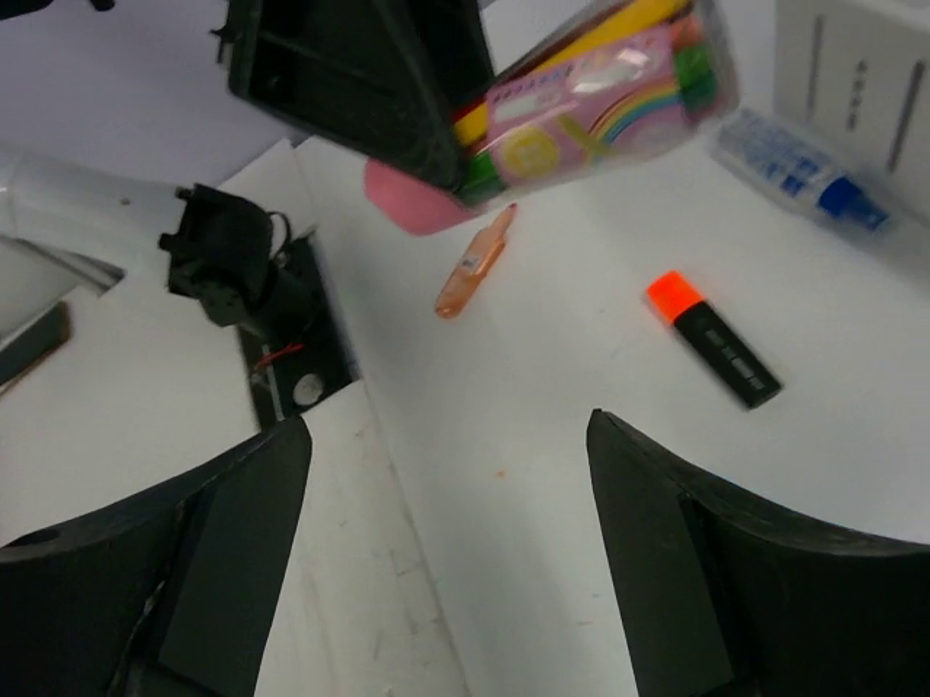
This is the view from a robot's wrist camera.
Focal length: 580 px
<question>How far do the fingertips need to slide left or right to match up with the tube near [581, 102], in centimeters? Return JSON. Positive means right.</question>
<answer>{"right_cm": 3.7}</answer>
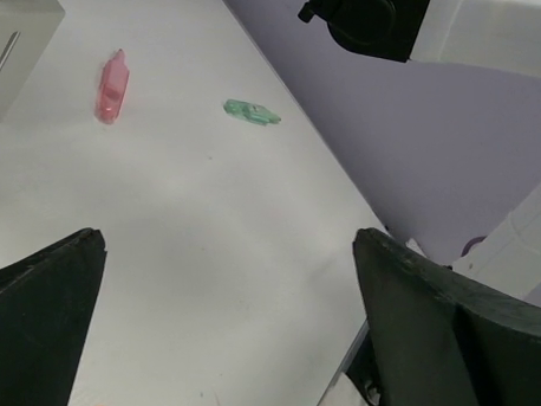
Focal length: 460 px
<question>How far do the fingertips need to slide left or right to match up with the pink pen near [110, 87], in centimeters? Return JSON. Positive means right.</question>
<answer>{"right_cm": -13.4}</answer>
